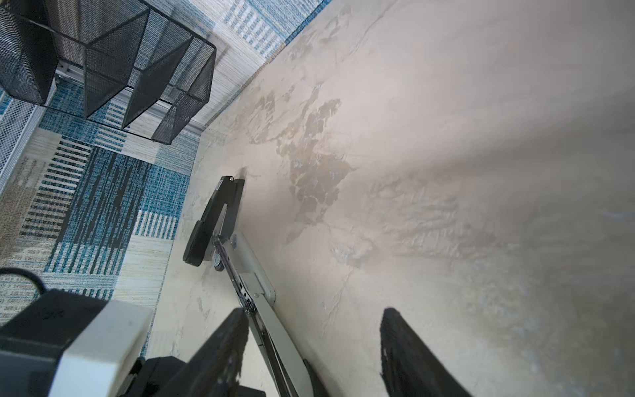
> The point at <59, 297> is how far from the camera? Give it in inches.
about 4.0 in
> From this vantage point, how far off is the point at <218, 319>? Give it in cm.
about 34.8 cm
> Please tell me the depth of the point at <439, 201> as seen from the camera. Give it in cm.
about 15.7 cm
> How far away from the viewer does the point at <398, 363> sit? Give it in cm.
about 7.7 cm
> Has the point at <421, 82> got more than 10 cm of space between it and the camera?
yes
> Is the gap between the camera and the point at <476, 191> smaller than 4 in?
no
